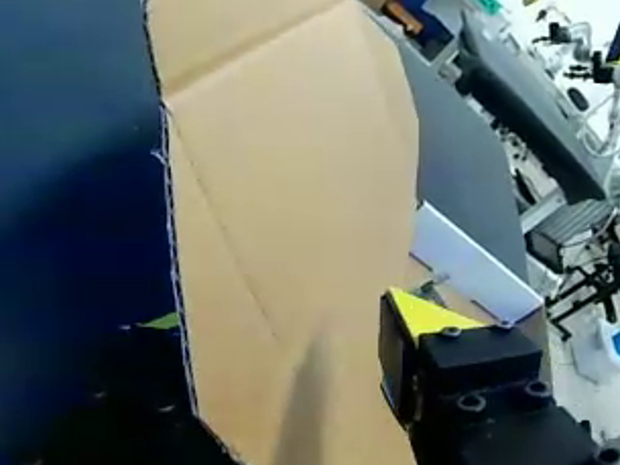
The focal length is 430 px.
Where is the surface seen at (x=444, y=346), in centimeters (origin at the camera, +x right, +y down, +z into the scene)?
(2.7, 2.4, 8.4)

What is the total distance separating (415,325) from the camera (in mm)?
96

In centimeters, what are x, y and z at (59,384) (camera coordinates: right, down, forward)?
(-8.9, 6.1, 13.2)

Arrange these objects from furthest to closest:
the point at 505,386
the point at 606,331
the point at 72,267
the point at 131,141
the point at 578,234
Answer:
the point at 606,331, the point at 578,234, the point at 131,141, the point at 72,267, the point at 505,386

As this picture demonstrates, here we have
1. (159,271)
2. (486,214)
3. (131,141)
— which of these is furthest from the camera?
(486,214)

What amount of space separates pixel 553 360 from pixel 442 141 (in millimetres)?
2051

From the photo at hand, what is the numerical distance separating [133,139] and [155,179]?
2.8 centimetres

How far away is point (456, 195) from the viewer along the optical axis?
41.6cm

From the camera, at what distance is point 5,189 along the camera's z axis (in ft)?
0.500

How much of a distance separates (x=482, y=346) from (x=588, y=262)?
3771 millimetres

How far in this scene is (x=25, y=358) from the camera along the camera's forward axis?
0.128 m

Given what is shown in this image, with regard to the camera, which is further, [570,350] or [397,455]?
[570,350]

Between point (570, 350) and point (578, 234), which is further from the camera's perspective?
point (570, 350)

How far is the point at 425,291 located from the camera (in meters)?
0.266

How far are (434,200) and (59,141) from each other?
1.015 ft

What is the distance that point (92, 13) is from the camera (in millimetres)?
241

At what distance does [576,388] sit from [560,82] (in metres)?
3.167

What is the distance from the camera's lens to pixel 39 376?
0.421 feet

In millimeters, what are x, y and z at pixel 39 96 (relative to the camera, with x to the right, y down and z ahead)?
(-143, -63, 185)

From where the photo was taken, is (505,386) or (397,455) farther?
(397,455)

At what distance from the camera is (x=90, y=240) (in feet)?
0.558

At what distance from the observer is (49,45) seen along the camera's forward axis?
0.204 meters

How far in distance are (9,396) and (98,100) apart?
0.164m
